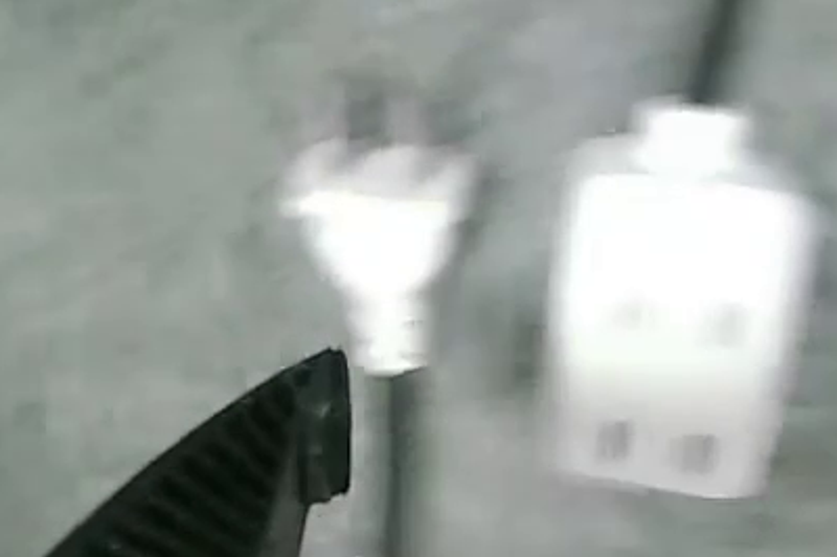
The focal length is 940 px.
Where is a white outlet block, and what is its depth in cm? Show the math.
Position in the image: (681, 302)
Opposite edges: (551, 280), (804, 316)
Span in pixels = sqrt((804 - 551)^2 + (316 - 280)^2) = 256 px
True span: about 3.8 cm
Distance = focal length * true span / span in pixels = 940 * 3.8 / 256 = 14.0 cm
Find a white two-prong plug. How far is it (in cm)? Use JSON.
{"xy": [377, 227], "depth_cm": 14.5}
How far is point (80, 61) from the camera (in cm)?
14.1
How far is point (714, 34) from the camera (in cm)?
12.2
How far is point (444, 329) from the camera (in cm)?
15.5
